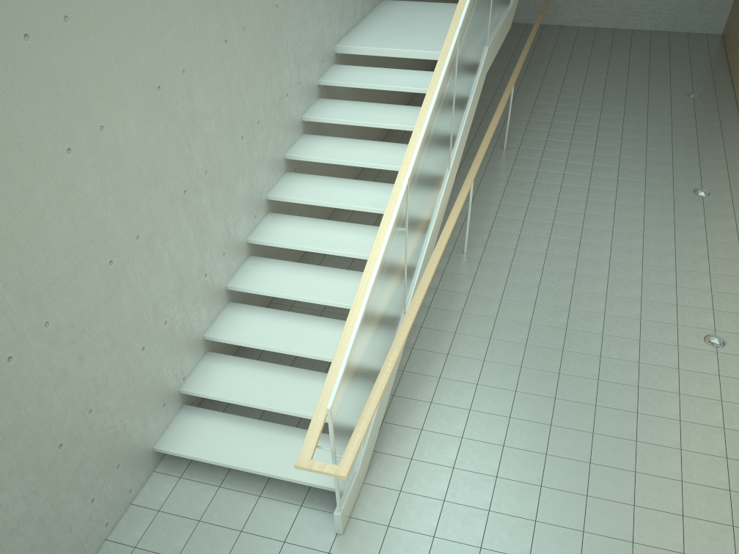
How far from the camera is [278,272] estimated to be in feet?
18.1

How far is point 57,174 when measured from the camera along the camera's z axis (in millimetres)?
3535

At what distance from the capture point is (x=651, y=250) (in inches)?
273

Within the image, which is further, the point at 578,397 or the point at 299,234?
the point at 299,234

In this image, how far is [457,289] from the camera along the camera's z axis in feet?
21.1

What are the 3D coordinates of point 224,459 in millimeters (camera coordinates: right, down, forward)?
(-1054, 1282, 4346)

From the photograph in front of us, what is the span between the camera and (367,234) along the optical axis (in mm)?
5701

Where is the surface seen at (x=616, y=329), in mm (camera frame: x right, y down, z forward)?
(2257, 469, 5813)

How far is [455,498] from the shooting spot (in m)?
4.20

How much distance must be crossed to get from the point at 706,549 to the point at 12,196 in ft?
14.8

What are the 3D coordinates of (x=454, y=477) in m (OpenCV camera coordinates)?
(0.62, 1.42, 4.37)

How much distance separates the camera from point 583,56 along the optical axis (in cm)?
1227

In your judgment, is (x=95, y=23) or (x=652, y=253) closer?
(x=95, y=23)

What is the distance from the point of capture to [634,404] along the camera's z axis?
498 centimetres

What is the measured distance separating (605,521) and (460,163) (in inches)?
225

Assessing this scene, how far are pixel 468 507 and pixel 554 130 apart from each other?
679cm

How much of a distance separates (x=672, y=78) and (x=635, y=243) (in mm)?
5348

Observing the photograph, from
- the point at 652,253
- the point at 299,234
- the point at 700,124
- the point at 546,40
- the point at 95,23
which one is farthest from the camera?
the point at 546,40

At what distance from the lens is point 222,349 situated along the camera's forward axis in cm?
542

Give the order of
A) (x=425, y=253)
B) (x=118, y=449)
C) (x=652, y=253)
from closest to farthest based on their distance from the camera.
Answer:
(x=118, y=449), (x=425, y=253), (x=652, y=253)

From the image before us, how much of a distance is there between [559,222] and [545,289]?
137 cm

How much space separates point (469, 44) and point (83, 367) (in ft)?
13.4
